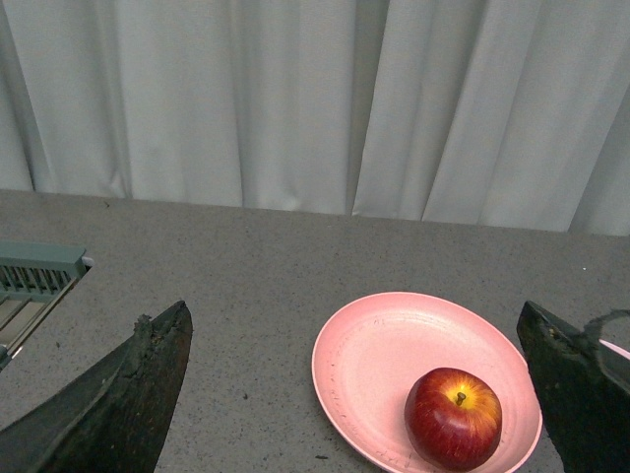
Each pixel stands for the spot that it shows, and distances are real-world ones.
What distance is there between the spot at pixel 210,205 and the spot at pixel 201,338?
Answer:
33cm
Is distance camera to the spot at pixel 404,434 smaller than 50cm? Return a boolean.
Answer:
True
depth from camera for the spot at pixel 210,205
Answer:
72cm
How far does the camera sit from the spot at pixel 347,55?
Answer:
56cm
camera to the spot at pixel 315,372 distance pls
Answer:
38cm
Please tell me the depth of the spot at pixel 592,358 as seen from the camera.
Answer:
8cm
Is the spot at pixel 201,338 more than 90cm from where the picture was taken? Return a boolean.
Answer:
False
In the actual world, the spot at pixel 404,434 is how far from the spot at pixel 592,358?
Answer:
33cm
